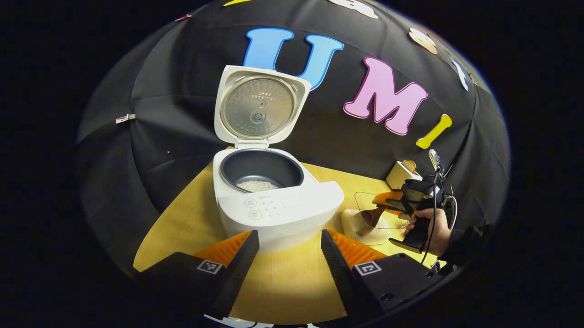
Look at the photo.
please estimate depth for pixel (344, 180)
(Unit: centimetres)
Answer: around 68.7 centimetres
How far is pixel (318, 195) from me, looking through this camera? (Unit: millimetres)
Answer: around 246 millimetres
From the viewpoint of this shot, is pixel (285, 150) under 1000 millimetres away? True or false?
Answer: true
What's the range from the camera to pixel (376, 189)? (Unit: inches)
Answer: around 27.0 inches
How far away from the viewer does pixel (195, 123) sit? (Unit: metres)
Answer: around 0.526 metres
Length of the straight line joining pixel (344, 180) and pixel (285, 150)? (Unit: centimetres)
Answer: around 33.3 centimetres
